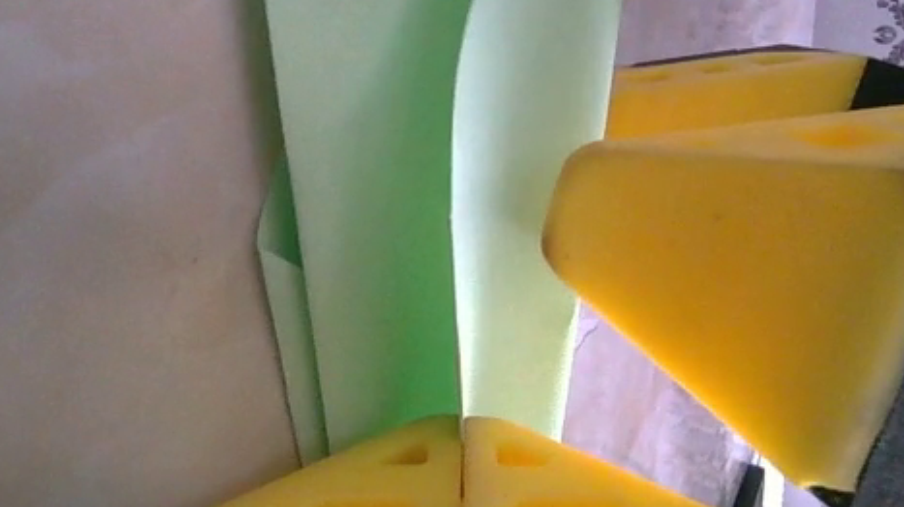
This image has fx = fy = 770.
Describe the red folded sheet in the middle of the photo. The folded sheet in the middle is green, not red, and looks like paper with a long crease or edge running down it.
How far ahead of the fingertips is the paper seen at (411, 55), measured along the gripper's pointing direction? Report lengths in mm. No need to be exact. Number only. 13
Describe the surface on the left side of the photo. A plain, smooth tan or beige surface
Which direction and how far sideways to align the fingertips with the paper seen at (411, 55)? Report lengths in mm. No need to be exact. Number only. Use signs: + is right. -6
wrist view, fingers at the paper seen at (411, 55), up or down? up
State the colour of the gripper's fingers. The gripper's fingers are yellow.
